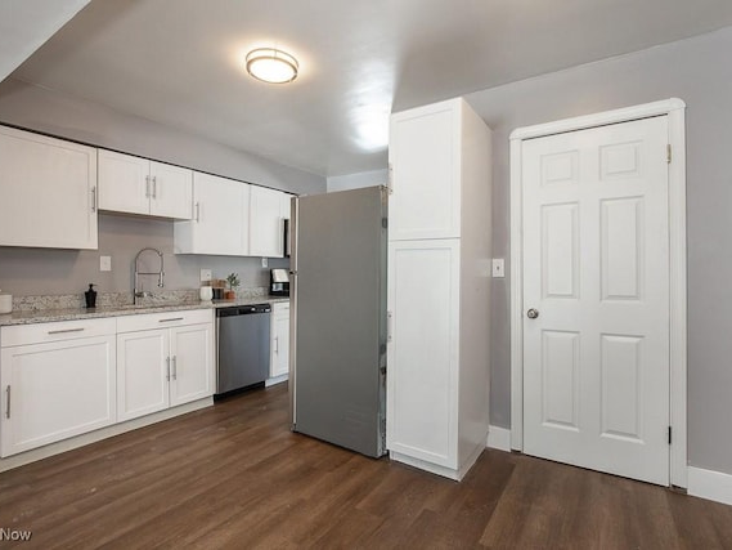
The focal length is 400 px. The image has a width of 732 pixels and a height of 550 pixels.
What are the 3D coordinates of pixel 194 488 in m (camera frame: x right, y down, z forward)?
(-0.94, 1.18, 2.21)

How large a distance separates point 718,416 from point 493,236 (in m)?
1.57

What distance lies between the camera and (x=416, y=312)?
2.41 meters

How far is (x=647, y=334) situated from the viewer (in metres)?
2.24

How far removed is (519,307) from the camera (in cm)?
264

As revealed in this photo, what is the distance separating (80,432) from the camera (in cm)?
268

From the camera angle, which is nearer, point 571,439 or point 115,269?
point 571,439

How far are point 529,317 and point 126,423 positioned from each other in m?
3.00

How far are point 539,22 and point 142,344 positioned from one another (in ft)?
10.9

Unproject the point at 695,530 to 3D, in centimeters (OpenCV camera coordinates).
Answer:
(153, 118, 181)

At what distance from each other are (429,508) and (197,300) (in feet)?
10.0

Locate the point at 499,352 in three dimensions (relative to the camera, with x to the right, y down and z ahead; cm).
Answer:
(93, 53, 272)

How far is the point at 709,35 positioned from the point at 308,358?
3.06 metres

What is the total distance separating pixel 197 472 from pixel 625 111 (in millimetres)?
3310

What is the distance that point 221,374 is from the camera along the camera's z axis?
3.63m

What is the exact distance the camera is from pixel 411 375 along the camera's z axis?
2433mm

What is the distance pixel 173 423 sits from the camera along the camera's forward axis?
317 cm

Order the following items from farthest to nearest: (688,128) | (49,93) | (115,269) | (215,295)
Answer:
(215,295)
(115,269)
(49,93)
(688,128)

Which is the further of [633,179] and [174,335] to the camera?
[174,335]

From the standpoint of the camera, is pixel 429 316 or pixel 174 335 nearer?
pixel 429 316

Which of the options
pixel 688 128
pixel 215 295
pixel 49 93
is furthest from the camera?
pixel 215 295

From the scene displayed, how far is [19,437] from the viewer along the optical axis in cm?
241

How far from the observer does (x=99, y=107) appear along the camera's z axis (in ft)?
10.3
